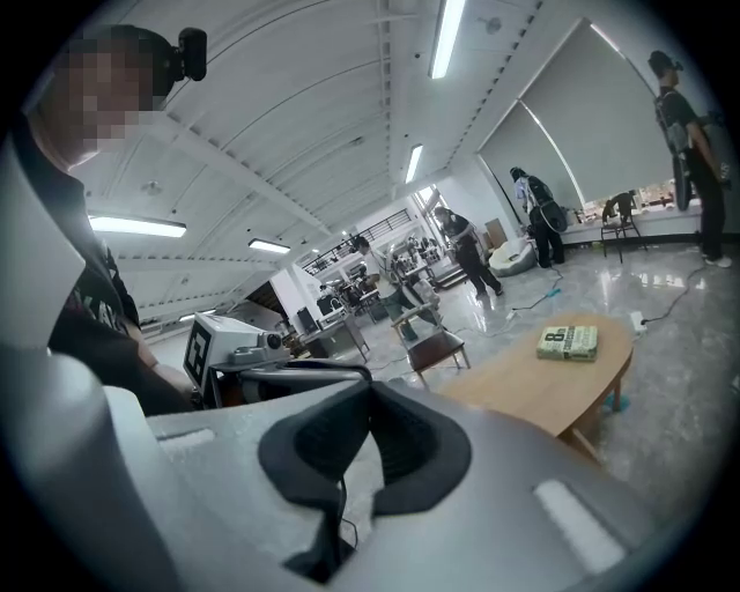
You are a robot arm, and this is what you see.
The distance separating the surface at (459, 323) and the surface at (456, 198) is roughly 411 centimeters.
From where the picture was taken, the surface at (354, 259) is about 461 centimeters away.
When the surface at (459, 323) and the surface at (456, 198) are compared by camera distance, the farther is the surface at (456, 198).
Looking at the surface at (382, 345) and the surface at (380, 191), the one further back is the surface at (380, 191).
